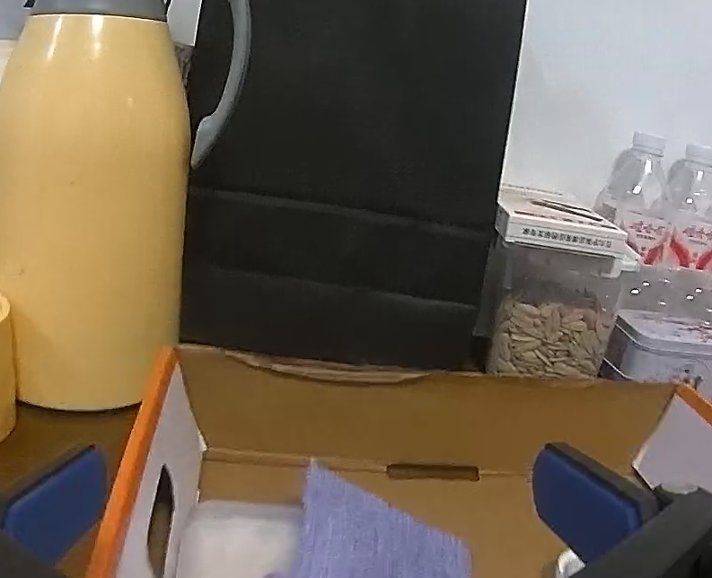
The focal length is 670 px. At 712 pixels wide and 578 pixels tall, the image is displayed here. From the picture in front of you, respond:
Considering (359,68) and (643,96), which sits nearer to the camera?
(359,68)

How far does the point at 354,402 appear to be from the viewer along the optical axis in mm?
383

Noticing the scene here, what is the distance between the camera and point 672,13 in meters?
0.58

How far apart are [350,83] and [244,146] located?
9.7 centimetres

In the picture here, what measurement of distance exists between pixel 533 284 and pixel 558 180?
15.4 cm

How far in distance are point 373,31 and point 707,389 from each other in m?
0.43

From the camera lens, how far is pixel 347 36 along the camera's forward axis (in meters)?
0.49

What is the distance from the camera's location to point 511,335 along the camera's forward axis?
21.29 inches

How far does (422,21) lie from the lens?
48.2cm

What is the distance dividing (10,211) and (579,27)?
0.52m

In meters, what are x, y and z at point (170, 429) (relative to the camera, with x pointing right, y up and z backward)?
(-0.089, -0.068, -0.310)

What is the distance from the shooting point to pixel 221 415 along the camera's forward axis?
375 millimetres

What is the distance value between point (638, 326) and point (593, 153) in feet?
0.59

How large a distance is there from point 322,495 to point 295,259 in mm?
270

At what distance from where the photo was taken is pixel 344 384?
37.9 centimetres

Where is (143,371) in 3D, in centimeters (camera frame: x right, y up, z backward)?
(-13.9, -5.4, -42.3)

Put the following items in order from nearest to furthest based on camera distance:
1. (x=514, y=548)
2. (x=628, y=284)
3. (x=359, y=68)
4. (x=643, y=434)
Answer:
(x=514, y=548), (x=643, y=434), (x=359, y=68), (x=628, y=284)

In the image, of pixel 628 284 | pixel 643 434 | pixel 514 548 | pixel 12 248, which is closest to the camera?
pixel 514 548

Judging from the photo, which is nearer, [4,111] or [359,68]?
[4,111]

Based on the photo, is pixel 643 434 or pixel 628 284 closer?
pixel 643 434

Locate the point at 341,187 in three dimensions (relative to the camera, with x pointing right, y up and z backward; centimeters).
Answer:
(-1.1, 8.0, -52.1)

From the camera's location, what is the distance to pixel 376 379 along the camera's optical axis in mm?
378

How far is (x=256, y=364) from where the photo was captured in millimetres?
367
